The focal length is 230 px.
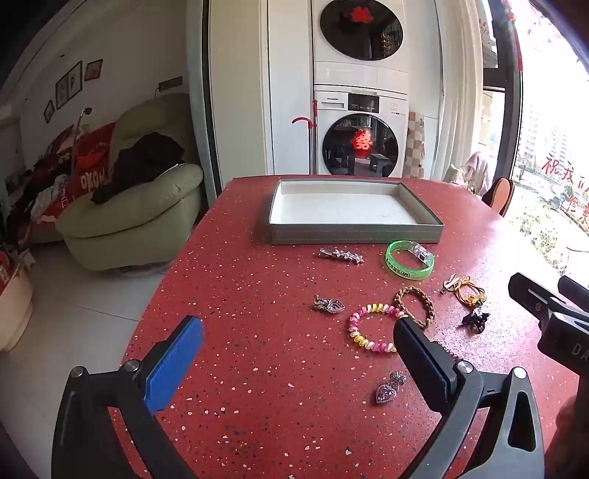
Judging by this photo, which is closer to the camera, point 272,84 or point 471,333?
point 471,333

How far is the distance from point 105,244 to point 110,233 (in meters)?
0.081

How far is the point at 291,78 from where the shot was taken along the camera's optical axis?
1041 millimetres

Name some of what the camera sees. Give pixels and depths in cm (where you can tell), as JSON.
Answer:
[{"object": "heart brooch", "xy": [389, 389], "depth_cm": 15.9}, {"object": "brown braided band", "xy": [416, 306]}, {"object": "pink-yellow coil band", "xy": [374, 328]}, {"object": "empty grey tray", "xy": [353, 236], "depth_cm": 33.0}, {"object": "star clip", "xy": [341, 255], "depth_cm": 30.6}, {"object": "small silver charm", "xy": [330, 305], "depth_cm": 24.1}]

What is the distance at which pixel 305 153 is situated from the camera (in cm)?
132.7

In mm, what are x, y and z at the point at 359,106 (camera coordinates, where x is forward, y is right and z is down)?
(1100, 369, -853)

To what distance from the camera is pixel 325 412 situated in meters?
0.151

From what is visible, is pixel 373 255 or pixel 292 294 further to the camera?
pixel 373 255

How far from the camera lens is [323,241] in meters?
0.338

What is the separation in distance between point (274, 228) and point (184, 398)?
0.817ft

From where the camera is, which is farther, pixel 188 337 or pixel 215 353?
pixel 215 353

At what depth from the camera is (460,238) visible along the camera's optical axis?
34.8 centimetres

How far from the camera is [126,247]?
910mm

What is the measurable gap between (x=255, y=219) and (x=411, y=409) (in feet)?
1.247

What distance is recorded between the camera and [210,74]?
2.579 feet

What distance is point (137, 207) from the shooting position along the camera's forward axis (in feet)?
2.712

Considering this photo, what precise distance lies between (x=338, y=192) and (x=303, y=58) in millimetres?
1084

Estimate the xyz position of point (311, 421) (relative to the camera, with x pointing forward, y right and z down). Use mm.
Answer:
(145, 12, 136)
